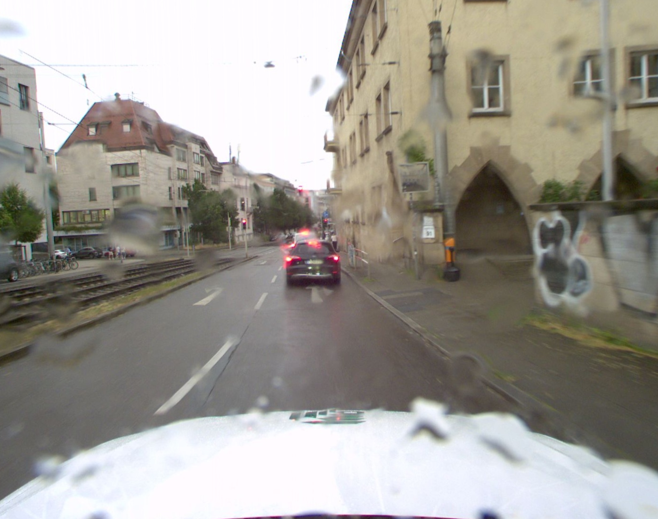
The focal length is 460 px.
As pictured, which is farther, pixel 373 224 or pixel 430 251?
pixel 373 224

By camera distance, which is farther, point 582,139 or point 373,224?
point 373,224

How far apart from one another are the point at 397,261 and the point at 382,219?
3.13 meters

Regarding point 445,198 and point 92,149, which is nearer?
point 445,198

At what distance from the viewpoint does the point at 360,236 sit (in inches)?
1112

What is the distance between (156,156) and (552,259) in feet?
225

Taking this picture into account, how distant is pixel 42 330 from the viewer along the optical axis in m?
7.81

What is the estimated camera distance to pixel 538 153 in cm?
1588

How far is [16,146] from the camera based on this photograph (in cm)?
4010

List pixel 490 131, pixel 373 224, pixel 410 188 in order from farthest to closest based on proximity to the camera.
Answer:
pixel 373 224 > pixel 490 131 > pixel 410 188

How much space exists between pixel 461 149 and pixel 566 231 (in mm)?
9818

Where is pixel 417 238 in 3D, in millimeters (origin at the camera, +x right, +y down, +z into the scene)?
(2777, -664, 14535)

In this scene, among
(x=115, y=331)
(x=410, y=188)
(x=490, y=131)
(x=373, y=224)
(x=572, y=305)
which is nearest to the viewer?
(x=572, y=305)

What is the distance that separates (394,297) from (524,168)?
313 inches

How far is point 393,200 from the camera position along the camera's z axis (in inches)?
732

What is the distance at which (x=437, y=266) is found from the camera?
13.8 metres

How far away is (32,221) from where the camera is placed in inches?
1263

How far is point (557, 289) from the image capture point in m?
6.86

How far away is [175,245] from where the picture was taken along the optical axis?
72943 millimetres

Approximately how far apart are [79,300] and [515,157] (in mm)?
14705

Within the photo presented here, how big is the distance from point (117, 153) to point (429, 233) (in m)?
62.1

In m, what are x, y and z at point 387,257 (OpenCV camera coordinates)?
(2.50, -0.12, 19.76)

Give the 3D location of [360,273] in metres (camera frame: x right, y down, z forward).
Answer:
(1.19, 0.52, 17.71)
